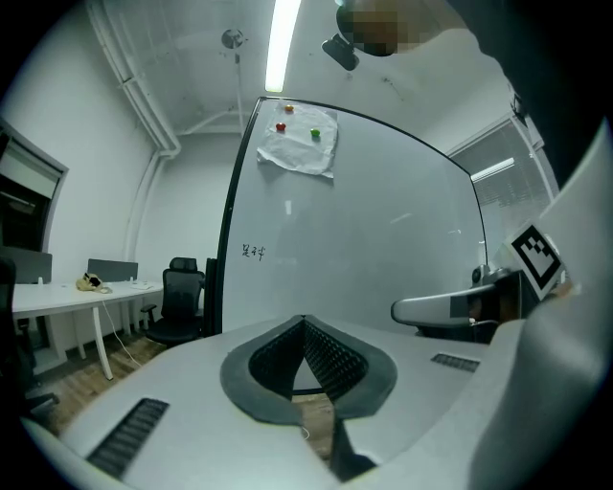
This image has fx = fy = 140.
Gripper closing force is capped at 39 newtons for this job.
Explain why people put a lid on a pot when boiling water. A lid traps heat and steam, so the water boils faster.
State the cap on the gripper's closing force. 39 newtons
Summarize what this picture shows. A fisheye view of a room shows a large whiteboard with a white sheet pinned to it, a desk and black office chair to the left, and pale robot or gripper parts in the foreground.
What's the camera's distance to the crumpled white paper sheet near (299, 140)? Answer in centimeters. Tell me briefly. Looks like 35.2 centimeters.
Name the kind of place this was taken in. It looks like an office or workroom with white walls.
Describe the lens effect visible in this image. Wide fisheye distortion with dark corners
